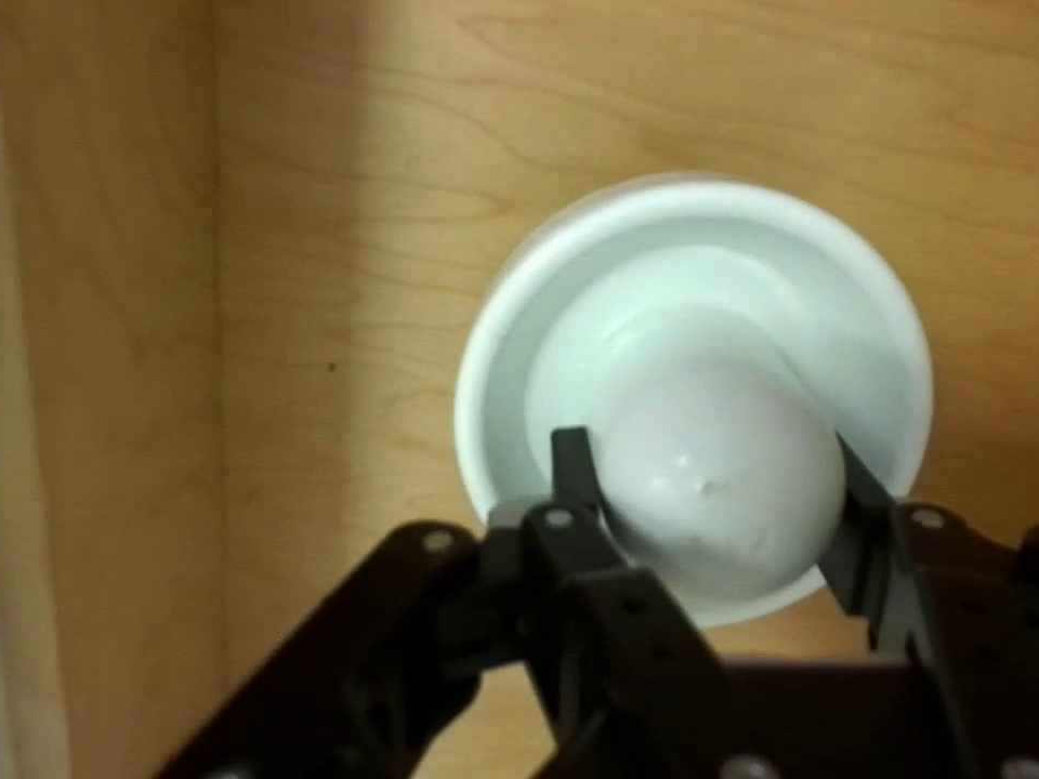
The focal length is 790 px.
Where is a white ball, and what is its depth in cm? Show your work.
Location: (717, 450)
Edge pixels: (695, 365), (753, 595)
Apparent size = √((753 − 695)² + (595 − 365)²) = 237 px
Actual size ≈ 4.3 cm
Depth = focal length × actual size / apparent size = 790 × 4.3 / 237 = 14.3 cm
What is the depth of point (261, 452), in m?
0.250
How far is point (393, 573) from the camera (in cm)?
10.9
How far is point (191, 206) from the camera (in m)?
0.208
